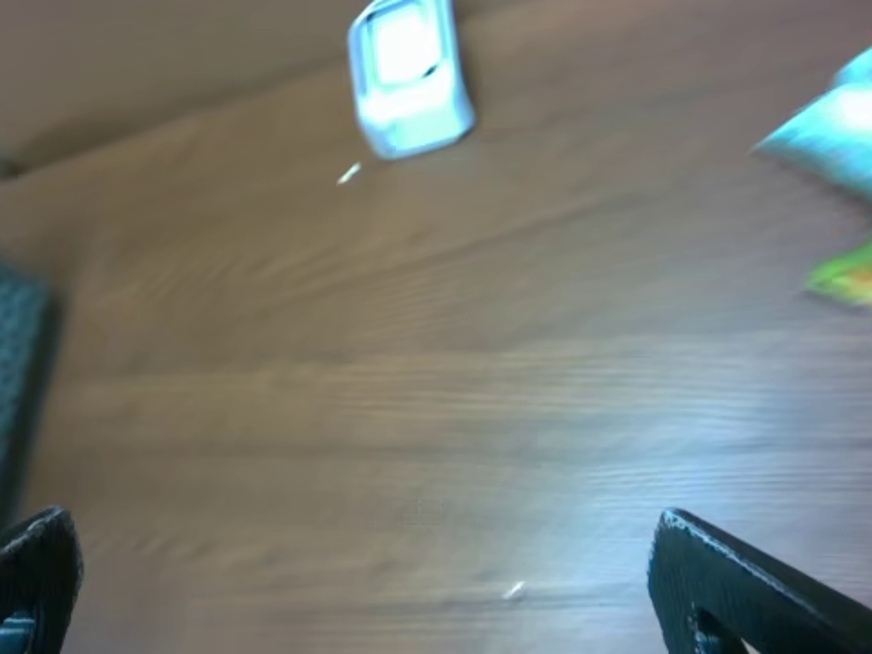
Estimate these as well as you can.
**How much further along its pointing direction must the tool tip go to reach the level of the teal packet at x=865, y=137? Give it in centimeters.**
30.5 cm

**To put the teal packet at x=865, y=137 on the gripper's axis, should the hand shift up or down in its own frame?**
up

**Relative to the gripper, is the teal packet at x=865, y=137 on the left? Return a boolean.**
false

